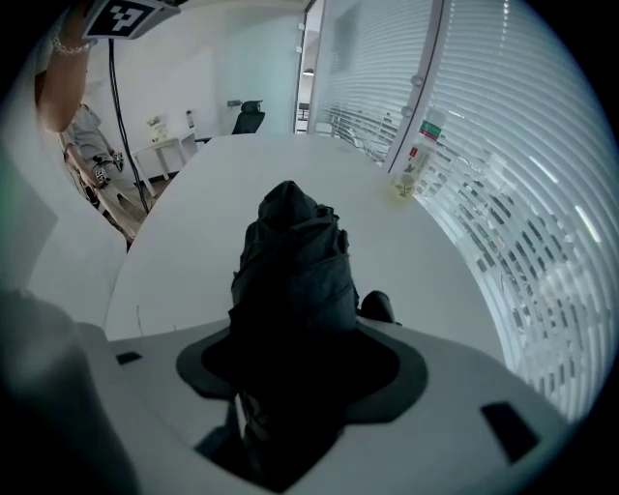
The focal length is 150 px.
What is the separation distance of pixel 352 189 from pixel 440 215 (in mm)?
248

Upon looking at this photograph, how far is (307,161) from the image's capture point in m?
0.364

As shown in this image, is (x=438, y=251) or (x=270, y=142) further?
(x=270, y=142)

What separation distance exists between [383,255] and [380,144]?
485mm

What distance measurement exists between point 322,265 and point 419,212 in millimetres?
333

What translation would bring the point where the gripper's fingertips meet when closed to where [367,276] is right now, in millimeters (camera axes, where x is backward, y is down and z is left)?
(-62, -14, -77)

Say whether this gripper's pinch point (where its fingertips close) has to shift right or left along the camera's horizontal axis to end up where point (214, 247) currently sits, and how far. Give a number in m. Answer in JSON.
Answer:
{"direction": "left", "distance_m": 0.114}

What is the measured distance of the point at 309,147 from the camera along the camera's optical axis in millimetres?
458

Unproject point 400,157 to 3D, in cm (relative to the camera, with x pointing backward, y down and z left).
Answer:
(-35.0, -26.0, -26.9)

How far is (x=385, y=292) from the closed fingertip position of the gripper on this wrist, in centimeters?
11.0

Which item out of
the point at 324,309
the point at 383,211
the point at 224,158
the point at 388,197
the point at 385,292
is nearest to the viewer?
the point at 324,309

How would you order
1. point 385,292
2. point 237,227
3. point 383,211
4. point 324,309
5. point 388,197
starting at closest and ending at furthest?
point 324,309, point 385,292, point 237,227, point 383,211, point 388,197

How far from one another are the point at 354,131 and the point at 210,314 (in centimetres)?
82.7

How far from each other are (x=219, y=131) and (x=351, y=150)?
84.16 inches

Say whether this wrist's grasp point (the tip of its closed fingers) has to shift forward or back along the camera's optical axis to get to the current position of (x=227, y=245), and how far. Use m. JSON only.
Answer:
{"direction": "forward", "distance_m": 0.065}

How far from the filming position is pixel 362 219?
23.6 centimetres

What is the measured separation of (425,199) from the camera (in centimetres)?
33.2

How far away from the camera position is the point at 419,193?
33.8 centimetres

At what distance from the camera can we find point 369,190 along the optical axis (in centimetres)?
30.7

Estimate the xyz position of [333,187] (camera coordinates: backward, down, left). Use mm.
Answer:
(-293, -123, -50)

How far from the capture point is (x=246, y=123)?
4.372 ft

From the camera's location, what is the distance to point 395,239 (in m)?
0.217

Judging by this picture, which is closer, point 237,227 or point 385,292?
point 385,292

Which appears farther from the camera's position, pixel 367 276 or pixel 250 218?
pixel 250 218

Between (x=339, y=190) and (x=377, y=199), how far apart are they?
0.084 meters

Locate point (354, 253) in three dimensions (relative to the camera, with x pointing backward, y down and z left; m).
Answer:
(-0.189, 0.011, -0.060)

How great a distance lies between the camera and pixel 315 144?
496 mm
